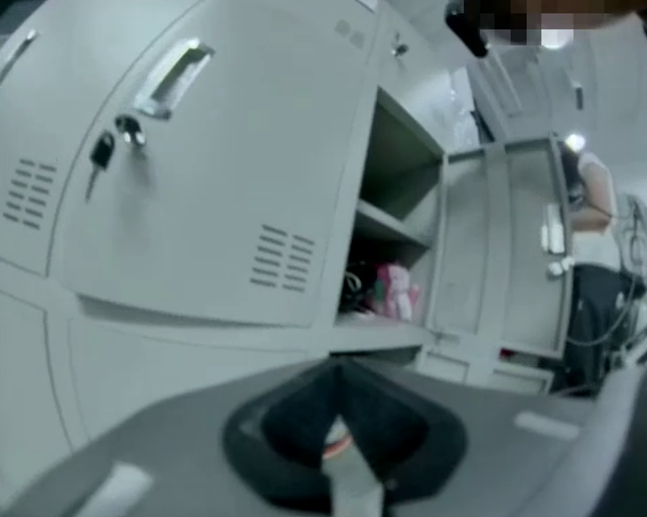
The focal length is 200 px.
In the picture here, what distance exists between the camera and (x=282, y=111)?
20.9 centimetres

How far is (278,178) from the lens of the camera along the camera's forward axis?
213 millimetres

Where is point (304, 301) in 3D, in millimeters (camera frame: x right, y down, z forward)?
(-23, 50, 232)

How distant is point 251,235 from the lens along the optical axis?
20.2 centimetres

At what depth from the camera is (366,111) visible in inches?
10.74

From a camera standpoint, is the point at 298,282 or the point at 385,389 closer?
the point at 385,389

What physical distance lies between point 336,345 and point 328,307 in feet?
0.181

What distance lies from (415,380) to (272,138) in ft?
0.816

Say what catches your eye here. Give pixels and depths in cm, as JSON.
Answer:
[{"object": "closed door", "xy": [174, 186], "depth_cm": 16.1}]

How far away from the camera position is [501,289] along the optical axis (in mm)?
278

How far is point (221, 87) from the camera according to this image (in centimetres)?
17.1

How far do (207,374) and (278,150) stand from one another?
0.253 meters

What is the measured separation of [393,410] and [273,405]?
4.2 centimetres

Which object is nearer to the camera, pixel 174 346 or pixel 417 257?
pixel 174 346

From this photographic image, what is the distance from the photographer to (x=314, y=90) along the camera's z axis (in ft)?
0.746

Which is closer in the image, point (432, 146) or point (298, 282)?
point (298, 282)

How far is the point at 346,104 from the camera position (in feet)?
0.833

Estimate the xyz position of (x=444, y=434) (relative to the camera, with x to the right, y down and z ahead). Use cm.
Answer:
(3.2, 4.8, 3.8)
